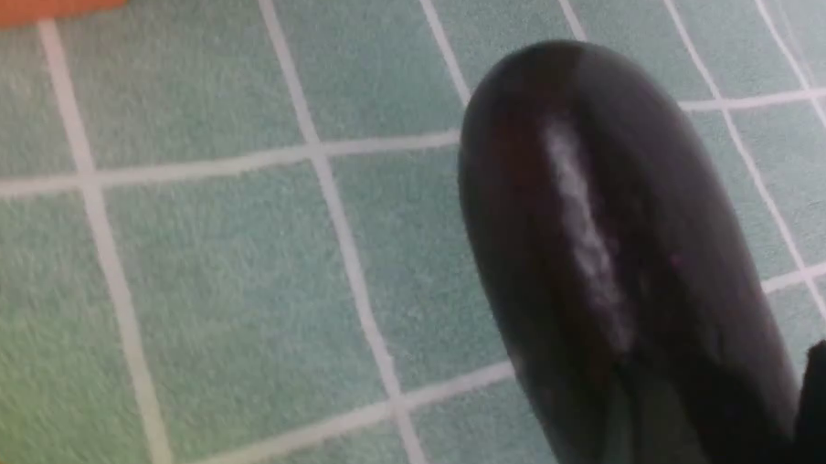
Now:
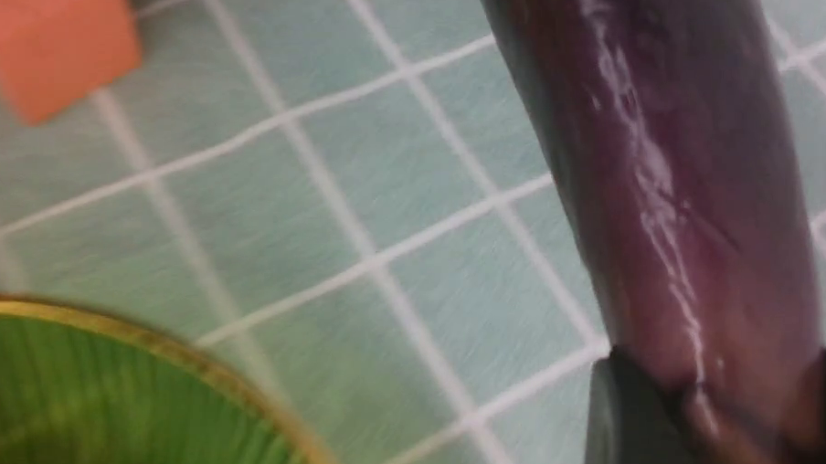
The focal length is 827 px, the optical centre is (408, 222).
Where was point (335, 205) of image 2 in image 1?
[363, 301]
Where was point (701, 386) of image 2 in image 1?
moved
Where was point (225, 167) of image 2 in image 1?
[214, 200]
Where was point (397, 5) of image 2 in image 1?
[484, 45]
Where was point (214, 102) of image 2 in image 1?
[219, 98]
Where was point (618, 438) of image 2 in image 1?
on the gripper
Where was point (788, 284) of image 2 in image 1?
moved
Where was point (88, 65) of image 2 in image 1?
out of view
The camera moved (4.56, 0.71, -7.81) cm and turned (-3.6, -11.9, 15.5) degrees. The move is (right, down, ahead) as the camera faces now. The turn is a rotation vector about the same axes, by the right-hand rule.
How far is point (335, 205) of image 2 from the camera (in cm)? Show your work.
In image 1: (363, 301)
Lens distortion: small
Corrected for the turn = (363, 301) rotated by (3.6, 11.9, -15.5) degrees = (550, 236)
Disparity in x = 550 - 335 = 215 px
Pixels from centre = 550 - 408 = 142 px
Depth = (focal length * move right - pixels from centre * move ahead) / disparity = (827 * 4.56 - 142 * (-7.81)) / 215 = (3771.12 - (-1109.02)) / 215 = 4880.14 / 215 = 22.7 cm
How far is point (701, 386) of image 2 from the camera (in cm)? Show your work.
In image 1: it moved, so can't triangulate
Depth ≈ 10.4 cm
